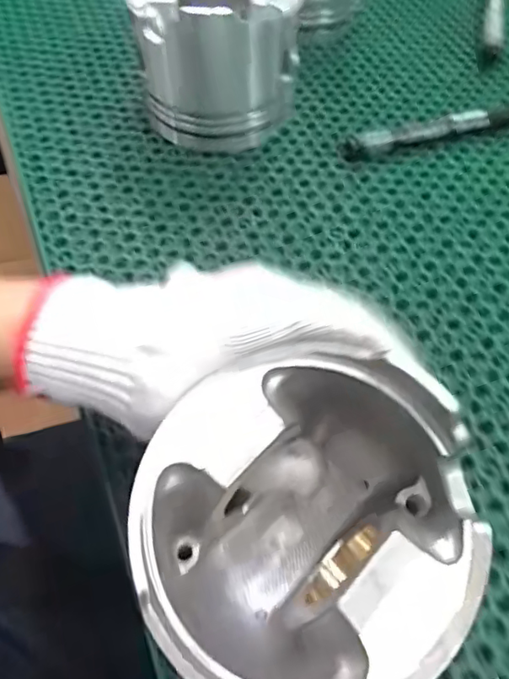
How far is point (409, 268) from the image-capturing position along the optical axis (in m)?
0.326

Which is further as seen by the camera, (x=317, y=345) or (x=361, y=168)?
(x=361, y=168)

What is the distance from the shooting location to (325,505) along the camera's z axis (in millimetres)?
227

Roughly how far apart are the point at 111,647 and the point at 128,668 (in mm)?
20

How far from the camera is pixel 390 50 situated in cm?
43.2

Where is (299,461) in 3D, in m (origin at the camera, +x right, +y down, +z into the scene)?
(0.017, 0.045, 0.199)

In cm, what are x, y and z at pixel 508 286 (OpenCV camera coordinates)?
(15.5, -3.3, 32.3)

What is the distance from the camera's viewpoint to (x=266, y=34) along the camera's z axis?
307 mm

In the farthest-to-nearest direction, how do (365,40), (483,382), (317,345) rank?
(365,40) > (483,382) > (317,345)

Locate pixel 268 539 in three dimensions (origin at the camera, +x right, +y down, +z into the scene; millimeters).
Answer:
(6, 81, 220)

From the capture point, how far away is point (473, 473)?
269mm

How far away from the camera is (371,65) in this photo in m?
0.424

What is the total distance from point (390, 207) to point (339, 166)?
0.049 metres

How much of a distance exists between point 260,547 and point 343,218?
216mm

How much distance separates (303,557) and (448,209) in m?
0.247

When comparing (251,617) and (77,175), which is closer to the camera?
(251,617)

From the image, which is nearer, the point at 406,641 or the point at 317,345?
the point at 406,641

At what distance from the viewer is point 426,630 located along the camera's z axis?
161 millimetres

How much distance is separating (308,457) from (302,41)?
366 millimetres

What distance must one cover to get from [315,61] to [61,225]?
24.8 centimetres

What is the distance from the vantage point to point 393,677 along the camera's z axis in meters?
0.155

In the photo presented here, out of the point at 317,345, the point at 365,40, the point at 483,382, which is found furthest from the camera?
the point at 365,40

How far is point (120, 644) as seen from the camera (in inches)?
16.65
